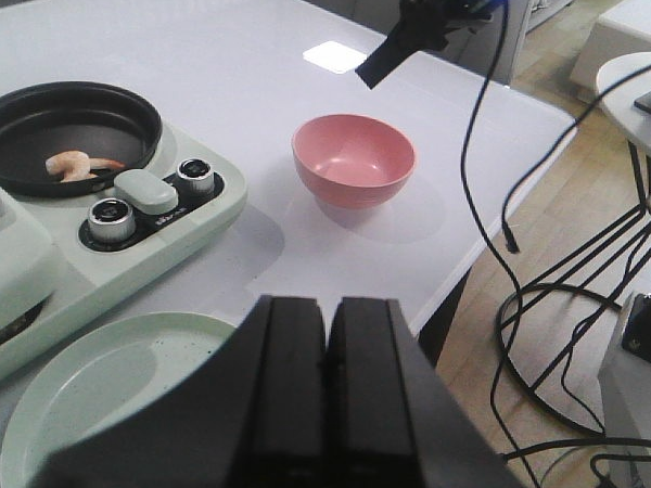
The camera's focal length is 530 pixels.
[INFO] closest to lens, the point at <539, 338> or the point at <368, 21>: the point at <368, 21>
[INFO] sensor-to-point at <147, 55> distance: 76.2 centimetres
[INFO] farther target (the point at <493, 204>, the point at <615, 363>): the point at <493, 204>
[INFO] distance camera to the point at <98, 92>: 54.7 centimetres
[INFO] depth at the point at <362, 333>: 9.9 centimetres
